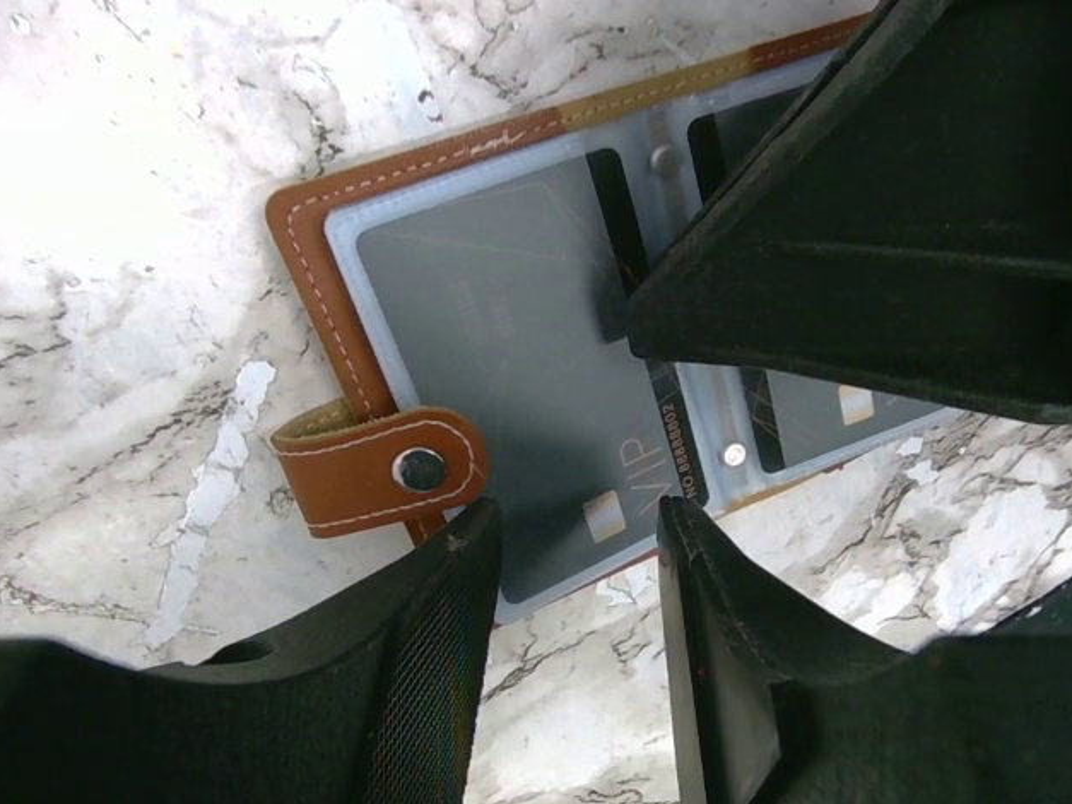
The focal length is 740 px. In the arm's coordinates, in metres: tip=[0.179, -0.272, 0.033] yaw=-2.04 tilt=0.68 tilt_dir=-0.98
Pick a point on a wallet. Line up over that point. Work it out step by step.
Wallet: at (474, 247)
Going straight down, the gripper lands at: (557, 487)
Offset right in the picture ~ -0.015 m
Offset up in the picture ~ 0.052 m
Picture right, in the arm's axes = (cos(yaw), sin(yaw)) = (cos(-2.04), sin(-2.04)) = (-0.452, -0.892)
Picture up, in the arm's axes = (-sin(yaw), cos(yaw)) = (0.892, -0.452)
Move = offset right * picture right + offset up * picture up = -0.015 * (-0.452, -0.892) + 0.052 * (0.892, -0.452) = (0.053, -0.010) m
New position = tip + move = (0.179, -0.272) + (0.053, -0.010) = (0.232, -0.282) m
Length of the move = sqrt(0.053**2 + (-0.010)**2) = 0.054 m
Already lined up (within 0.02 m)? 0.054 >= 0.02, so no
